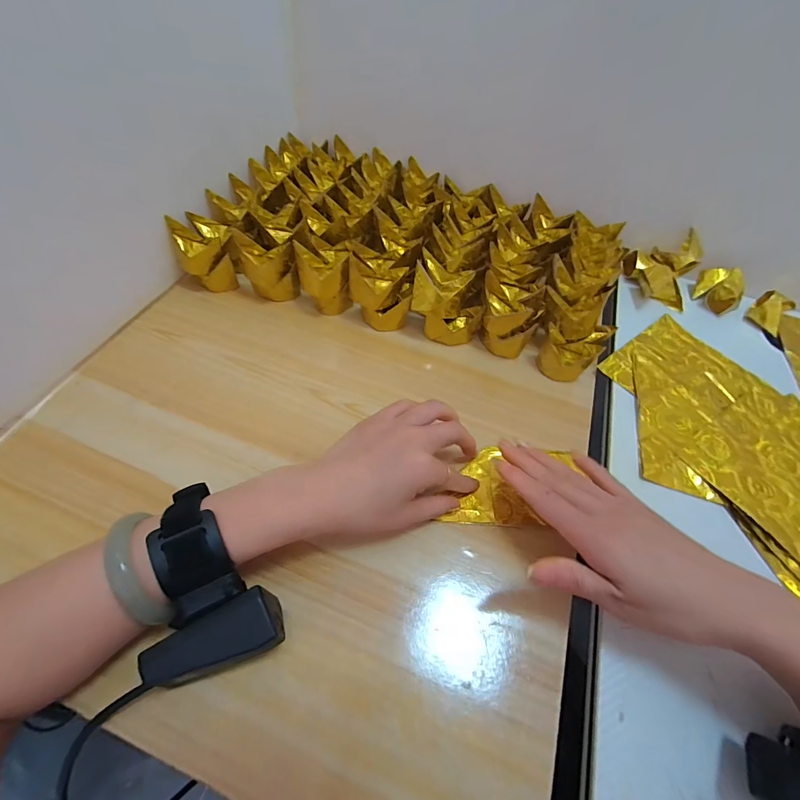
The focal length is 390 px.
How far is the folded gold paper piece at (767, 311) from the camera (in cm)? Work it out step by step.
Endpoints: (782, 294), (760, 329)
Physical size ≈ 4.8 cm
Size in the image = √((782 - 760)² + (329 - 294)²) = 41 px
Depth = focal length × physical size / size in the image = 390 × 4.8 / 41 = 45.7 cm
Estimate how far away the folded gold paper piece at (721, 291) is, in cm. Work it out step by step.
Endpoints: (691, 292), (744, 292)
Physical size ≈ 6.4 cm
Size in the image = 744 - 691 = 53 px
Depth = focal length × physical size / size in the image = 390 × 6.4 / 53 = 47.1 cm
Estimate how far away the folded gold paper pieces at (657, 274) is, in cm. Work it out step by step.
Endpoints: (692, 227), (662, 304)
Physical size ≈ 9.8 cm
Size in the image = √((692 - 662)² + (304 - 227)²) = 83 px
Depth = focal length × physical size / size in the image = 390 × 9.8 / 83 = 46.0 cm
